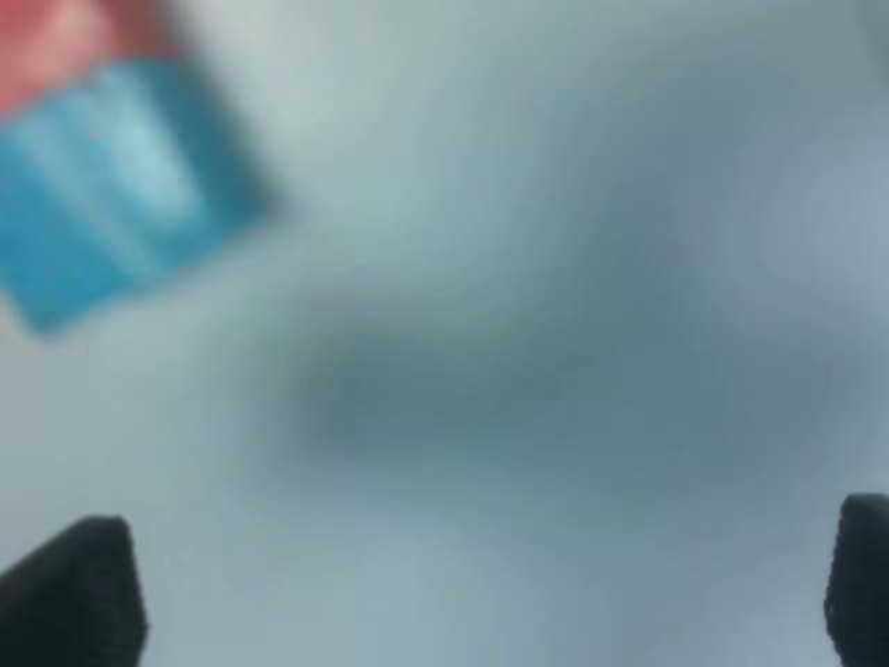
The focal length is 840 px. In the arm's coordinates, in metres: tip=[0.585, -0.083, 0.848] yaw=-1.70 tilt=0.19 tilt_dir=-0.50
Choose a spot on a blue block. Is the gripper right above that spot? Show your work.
Blue block: at (117, 188)
Going straight down, the gripper lands at: (423, 385)
Gap right in the image ≈ -0.065 m
Gap up in the image ≈ 0.045 m
Image right, in the arm's axes = (cos(yaw), sin(yaw)) = (cos(-1.70), sin(-1.70)) = (-0.129, -0.992)
Image up, in the arm's axes = (-sin(yaw), cos(yaw)) = (0.992, -0.129)
Move = gap right × image right + gap up × image up = -0.065 × (-0.129, -0.992) + 0.045 × (0.992, -0.129) = (0.053, 0.059) m
Target = tip + move = (0.585, -0.083) + (0.053, 0.059) = (0.638, -0.024) m
Length of the move = √(0.053² + 0.059²) = 0.079 m
Lined up (within 0.02 m)? 0.079 ≥ 0.02, so no
